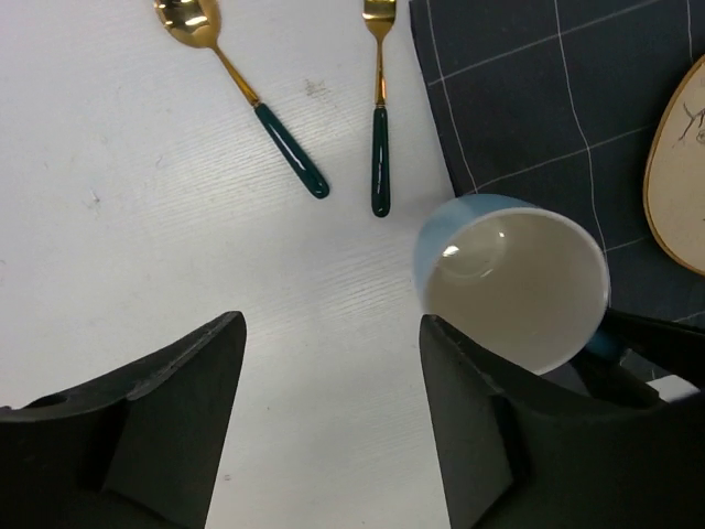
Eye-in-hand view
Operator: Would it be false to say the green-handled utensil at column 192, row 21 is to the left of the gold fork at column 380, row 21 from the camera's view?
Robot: no
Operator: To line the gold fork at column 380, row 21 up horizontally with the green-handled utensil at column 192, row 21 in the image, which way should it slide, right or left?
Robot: left
